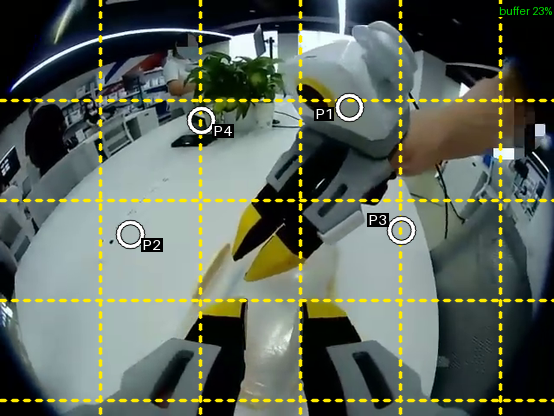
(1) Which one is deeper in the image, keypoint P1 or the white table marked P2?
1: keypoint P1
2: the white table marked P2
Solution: 2
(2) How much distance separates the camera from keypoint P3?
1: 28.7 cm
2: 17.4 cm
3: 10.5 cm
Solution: 1
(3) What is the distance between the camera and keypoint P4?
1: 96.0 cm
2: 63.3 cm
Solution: 2
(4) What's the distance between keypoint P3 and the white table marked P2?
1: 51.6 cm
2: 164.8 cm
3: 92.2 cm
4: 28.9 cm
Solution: 1
